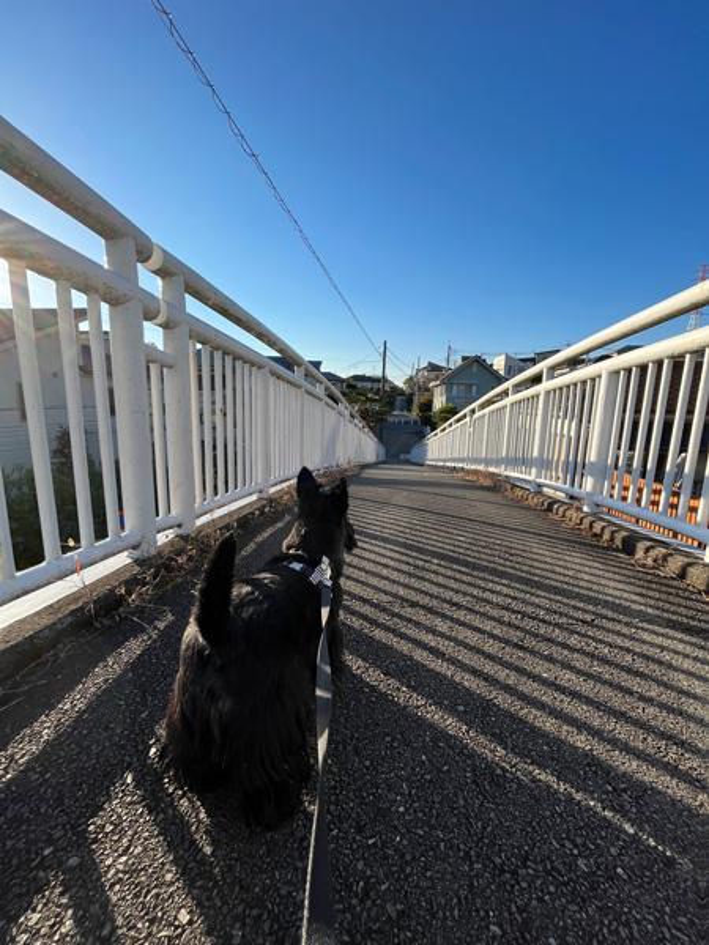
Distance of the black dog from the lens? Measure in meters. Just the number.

0.722

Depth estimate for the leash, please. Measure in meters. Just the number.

0.581

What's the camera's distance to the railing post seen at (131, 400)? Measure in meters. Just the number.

1.265

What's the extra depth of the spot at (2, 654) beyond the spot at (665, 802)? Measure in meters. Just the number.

0.168

